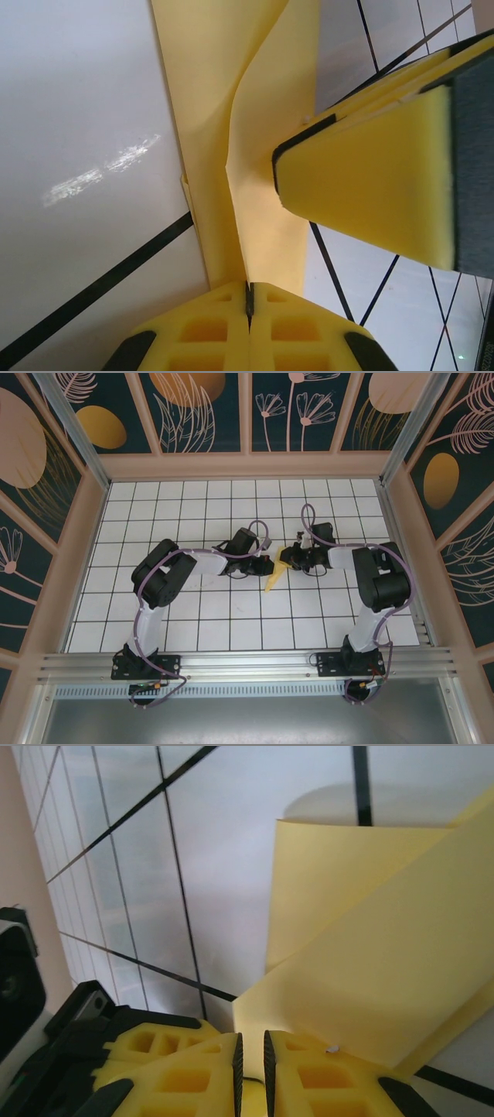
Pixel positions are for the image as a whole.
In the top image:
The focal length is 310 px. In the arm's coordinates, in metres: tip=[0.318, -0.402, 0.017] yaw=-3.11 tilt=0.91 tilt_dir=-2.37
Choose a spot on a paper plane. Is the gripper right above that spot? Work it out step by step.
Paper plane: at (223, 116)
Going straight down, the gripper lands at: (235, 294)
Gap right in the picture ≈ -0.010 m
Gap up in the picture ≈ 0.055 m
Picture right, in the arm's axes = (cos(yaw), sin(yaw)) = (cos(-3.11), sin(-3.11)) = (-1.000, -0.032)
Picture up, in the arm's axes = (-sin(yaw), cos(yaw)) = (0.032, -1.000)
Move = gap right × picture right + gap up × picture up = -0.010 × (-1.000, -0.032) + 0.055 × (0.032, -1.000) = (0.012, -0.055) m
New position = tip + move = (0.318, -0.402) + (0.012, -0.055) = (0.330, -0.457) m
Length of the move = √(0.012² + (-0.055)²) = 0.056 m
Lined up (within 0.02 m)? 0.056 ≥ 0.02, so no
